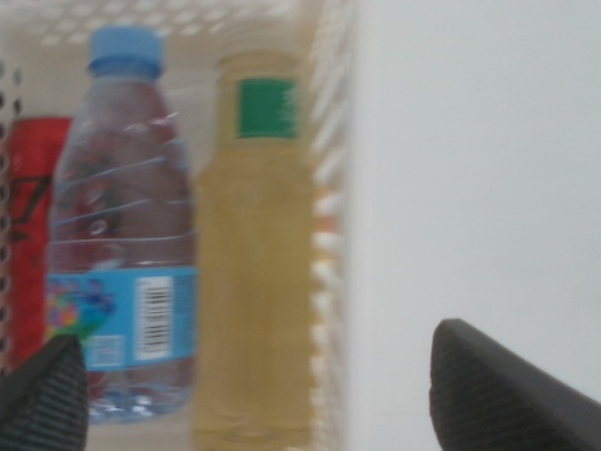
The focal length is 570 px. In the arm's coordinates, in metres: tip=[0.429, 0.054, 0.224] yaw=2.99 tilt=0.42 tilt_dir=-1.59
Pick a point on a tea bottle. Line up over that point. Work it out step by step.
Tea bottle: at (252, 264)
Where the gripper would land: (275, 312)
Offset right in the picture ≈ -0.009 m
Offset up in the picture ≈ 0.021 m
Picture right, in the arm's axes = (cos(yaw), sin(yaw)) = (cos(2.99), sin(2.99)) = (-0.989, 0.151)
Picture up, in the arm's axes = (-sin(yaw), cos(yaw)) = (-0.151, -0.989)
Move = offset right × picture right + offset up × picture up = -0.009 × (-0.989, 0.151) + 0.021 × (-0.151, -0.989) = (0.006, -0.022) m
Target = tip + move = (0.429, 0.054) + (0.006, -0.022) = (0.435, 0.032) m
Length of the move = √(0.006² + (-0.022)²) = 0.023 m
Lined up already (within 0.02 m)? 0.023 ≥ 0.02, so no
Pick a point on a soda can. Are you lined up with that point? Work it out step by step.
Soda can: at (34, 238)
Where the gripper would land: (275, 312)
Offset right in the picture ≈ -0.120 m
Offset up in the picture ≈ 0.036 m
Picture right, in the arm's axes = (cos(yaw), sin(yaw)) = (cos(2.99), sin(2.99)) = (-0.989, 0.151)
Picture up, in the arm's axes = (-sin(yaw), cos(yaw)) = (-0.151, -0.989)
Move = offset right × picture right + offset up × picture up = -0.120 × (-0.989, 0.151) + 0.036 × (-0.151, -0.989) = (0.113, -0.054) m
Target = tip + move = (0.429, 0.054) + (0.113, -0.054) = (0.542, 0.000) m
Length of the move = √(0.113² + (-0.054)²) = 0.125 m
Lined up (within 0.02 m)? 0.125 ≥ 0.02, so no
